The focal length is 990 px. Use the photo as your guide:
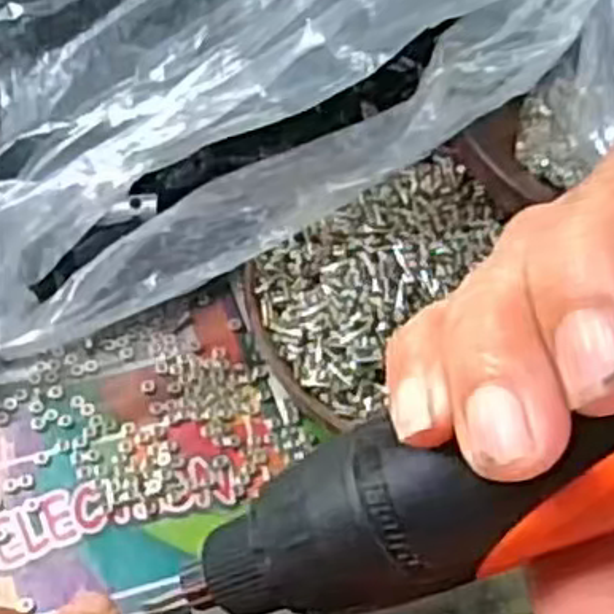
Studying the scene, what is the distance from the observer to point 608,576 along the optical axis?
0.18m

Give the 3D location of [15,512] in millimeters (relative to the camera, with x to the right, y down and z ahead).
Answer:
(-83, 59, 271)

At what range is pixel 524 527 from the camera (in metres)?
0.16

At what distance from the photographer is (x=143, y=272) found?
0.914 ft

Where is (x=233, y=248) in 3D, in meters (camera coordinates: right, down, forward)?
(-0.022, -0.017, 0.287)

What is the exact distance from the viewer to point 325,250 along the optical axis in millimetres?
309

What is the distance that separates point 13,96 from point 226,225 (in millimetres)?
95

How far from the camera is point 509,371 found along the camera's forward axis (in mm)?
153

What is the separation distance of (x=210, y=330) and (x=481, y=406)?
0.557ft

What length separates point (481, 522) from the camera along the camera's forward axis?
166mm

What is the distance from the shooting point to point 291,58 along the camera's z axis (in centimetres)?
28.8

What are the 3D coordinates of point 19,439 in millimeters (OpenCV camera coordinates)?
(-85, 39, 283)

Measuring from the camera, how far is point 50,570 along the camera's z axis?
0.26 metres

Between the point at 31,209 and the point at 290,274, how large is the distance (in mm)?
82

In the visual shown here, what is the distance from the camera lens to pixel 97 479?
0.28 meters
